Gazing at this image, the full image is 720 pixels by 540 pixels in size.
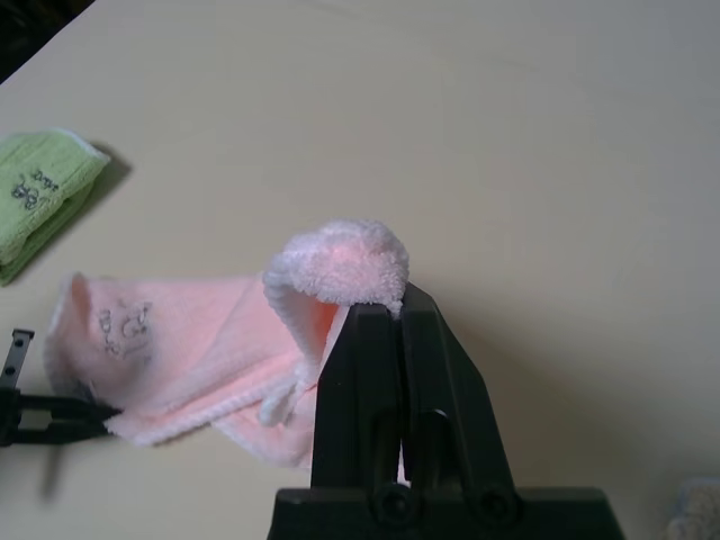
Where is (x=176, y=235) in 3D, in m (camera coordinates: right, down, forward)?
(-0.145, -0.028, 0.360)

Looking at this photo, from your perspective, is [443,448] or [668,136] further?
[668,136]

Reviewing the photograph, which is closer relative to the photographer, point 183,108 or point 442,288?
point 442,288

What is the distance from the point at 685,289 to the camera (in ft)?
0.879

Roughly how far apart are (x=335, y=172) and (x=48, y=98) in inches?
14.10

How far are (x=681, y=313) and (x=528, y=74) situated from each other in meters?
0.211

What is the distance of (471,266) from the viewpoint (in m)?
0.299

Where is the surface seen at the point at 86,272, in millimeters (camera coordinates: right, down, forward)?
(-222, 3, 364)

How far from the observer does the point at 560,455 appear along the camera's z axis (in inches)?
9.56

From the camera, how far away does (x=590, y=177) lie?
0.305m

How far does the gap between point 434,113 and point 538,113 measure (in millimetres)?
78

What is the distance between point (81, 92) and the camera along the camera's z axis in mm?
468

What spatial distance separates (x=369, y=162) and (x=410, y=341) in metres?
0.271

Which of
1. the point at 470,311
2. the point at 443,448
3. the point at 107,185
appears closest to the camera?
the point at 443,448

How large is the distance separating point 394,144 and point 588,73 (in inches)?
6.31

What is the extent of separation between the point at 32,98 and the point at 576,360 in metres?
0.590

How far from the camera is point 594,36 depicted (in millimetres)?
354

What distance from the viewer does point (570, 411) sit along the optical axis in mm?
252

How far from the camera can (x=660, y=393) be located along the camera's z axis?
0.247m

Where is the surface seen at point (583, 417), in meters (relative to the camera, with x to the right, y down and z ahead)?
(0.130, 0.084, 0.249)

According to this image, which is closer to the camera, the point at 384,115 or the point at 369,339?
the point at 369,339

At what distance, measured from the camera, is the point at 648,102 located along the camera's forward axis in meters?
0.321

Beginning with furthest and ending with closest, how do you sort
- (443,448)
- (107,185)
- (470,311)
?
(107,185) → (470,311) → (443,448)
